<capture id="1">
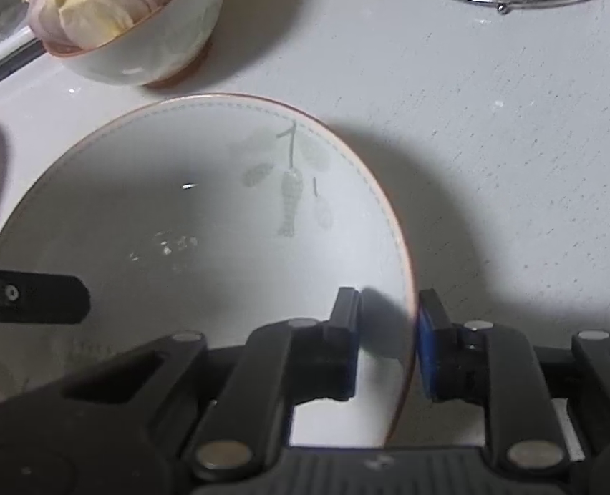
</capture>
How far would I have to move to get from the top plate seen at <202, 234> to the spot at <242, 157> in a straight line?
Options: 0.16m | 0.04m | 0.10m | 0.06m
0.04m
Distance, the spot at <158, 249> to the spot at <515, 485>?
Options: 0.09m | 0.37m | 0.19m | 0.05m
0.19m
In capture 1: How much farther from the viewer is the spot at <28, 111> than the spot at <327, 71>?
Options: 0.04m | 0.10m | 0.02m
0.10m
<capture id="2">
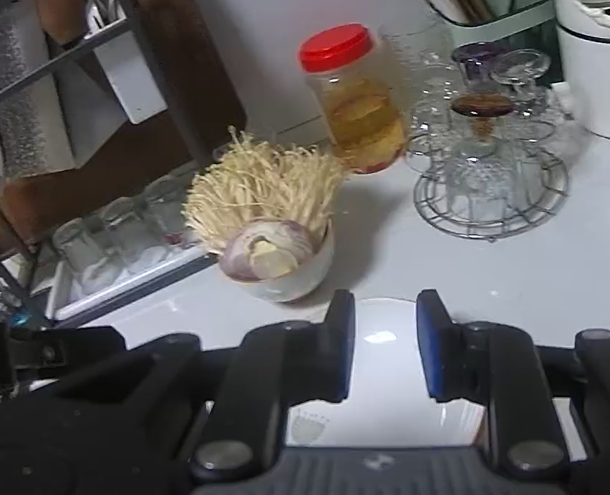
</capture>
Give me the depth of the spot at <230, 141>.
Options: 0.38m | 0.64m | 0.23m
0.64m
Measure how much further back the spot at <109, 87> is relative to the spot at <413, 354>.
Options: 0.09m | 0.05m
0.09m
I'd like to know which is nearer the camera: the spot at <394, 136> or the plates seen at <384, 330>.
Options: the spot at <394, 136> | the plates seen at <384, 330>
the plates seen at <384, 330>
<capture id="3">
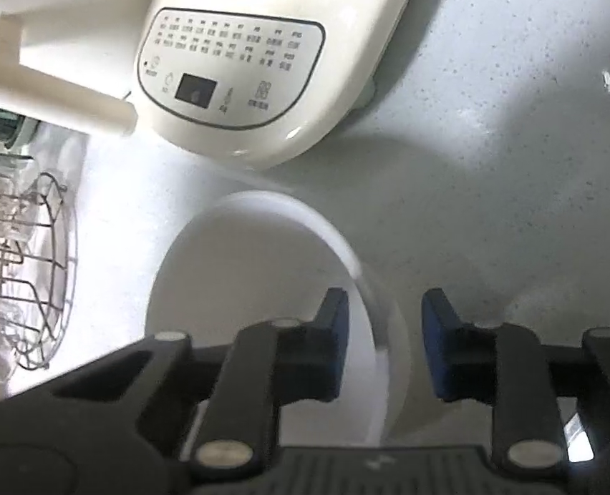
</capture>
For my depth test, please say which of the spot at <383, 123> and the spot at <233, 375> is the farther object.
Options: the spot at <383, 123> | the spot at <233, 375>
the spot at <383, 123>
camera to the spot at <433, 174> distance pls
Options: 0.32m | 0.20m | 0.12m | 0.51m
0.20m
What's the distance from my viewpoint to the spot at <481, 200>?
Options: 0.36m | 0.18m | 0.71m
0.18m
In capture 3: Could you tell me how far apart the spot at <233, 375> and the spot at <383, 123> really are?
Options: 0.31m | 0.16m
0.16m
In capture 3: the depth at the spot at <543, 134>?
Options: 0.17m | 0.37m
0.17m
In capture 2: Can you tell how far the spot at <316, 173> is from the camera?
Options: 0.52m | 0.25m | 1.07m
0.52m
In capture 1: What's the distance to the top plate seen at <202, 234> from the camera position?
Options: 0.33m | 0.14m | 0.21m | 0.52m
0.21m
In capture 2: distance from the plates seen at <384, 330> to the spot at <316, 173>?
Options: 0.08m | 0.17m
0.17m
